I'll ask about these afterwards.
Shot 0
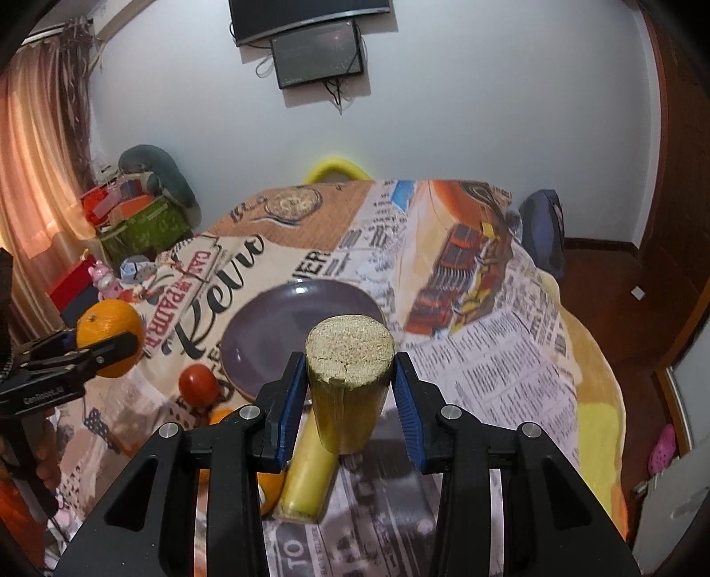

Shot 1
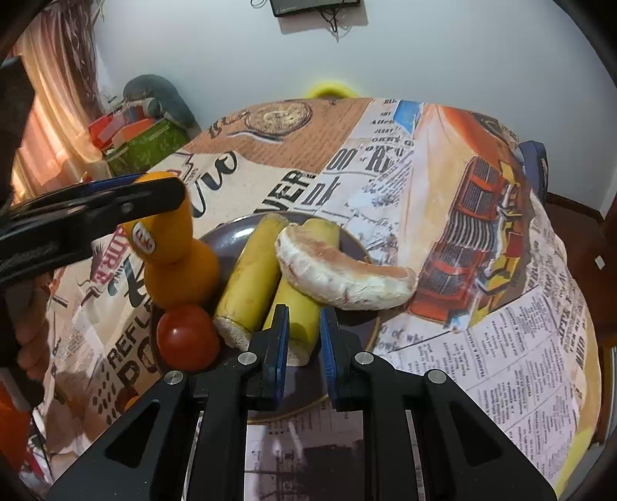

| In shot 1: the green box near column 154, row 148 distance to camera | 114 cm |
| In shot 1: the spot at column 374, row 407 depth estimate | 5 cm |
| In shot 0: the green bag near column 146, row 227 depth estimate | 120 cm |
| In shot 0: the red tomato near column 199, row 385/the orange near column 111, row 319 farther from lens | The red tomato |
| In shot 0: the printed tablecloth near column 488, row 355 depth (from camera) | 26 cm |
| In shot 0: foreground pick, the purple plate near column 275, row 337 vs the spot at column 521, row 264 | The purple plate near column 275, row 337 |
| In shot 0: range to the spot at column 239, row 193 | 141 cm |
